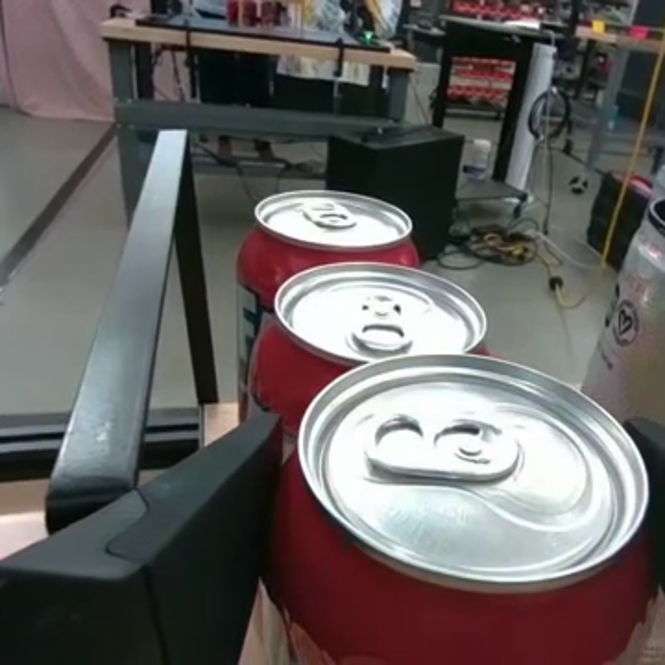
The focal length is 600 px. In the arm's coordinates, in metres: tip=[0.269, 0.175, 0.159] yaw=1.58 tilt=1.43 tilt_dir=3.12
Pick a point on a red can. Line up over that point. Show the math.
Red can: at (362, 313)
Going straight down, the gripper lands at: (454, 442)
Error right in the picture ≈ -0.020 m
Error up in the picture ≈ 0.048 m
Picture right, in the arm's axes = (cos(yaw), sin(yaw)) = (cos(1.58), sin(1.58)) = (-0.009, 1.000)
Picture up, in the arm's axes = (-sin(yaw), cos(yaw)) = (-1.000, -0.009)
Move = error right × picture right + error up × picture up = -0.020 × (-0.009, 1.000) + 0.048 × (-1.000, -0.009) = (-0.048, -0.020) m
Target = tip + move = (0.269, 0.175) + (-0.048, -0.020) = (0.221, 0.155) m
Distance to move = √((-0.048)² + (-0.020)²) = 0.052 m
Lined up to begin with (within 0.02 m)? 0.052 ≥ 0.02, so no
